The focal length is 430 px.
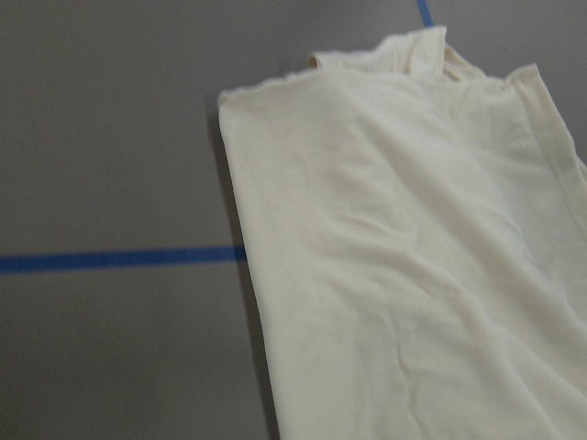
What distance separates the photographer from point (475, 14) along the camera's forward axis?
39.1 centimetres

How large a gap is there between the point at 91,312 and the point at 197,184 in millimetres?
94

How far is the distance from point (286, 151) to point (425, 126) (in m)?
0.11

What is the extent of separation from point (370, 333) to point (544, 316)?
12.4 centimetres

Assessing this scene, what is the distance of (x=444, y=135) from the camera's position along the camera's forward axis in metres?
0.32

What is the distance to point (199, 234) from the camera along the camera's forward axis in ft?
0.83

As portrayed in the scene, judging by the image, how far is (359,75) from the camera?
0.32 metres

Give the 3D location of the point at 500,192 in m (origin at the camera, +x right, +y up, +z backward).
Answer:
(0.154, 0.022, -0.318)

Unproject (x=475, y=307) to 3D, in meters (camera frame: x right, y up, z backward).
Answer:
(0.113, -0.053, -0.266)

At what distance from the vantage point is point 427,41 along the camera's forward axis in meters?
0.35

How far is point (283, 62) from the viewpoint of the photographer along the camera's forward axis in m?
0.32

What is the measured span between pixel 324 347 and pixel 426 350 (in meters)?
0.06

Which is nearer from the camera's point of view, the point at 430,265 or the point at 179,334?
the point at 179,334

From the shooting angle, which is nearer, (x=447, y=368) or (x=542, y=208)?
(x=447, y=368)

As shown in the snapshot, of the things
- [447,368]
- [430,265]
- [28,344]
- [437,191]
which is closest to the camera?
[28,344]

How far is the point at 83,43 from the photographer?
28.4cm

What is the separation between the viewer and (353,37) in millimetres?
344

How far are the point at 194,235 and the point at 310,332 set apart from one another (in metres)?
0.09

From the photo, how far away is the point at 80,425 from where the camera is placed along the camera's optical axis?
0.680ft

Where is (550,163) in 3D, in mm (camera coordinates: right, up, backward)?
(207, 48, -343)

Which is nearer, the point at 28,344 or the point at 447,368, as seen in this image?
the point at 28,344

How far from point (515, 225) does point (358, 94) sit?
0.15 m

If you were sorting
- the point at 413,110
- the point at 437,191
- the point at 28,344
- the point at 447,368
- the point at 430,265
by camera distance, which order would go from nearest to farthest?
the point at 28,344 < the point at 447,368 < the point at 430,265 < the point at 437,191 < the point at 413,110
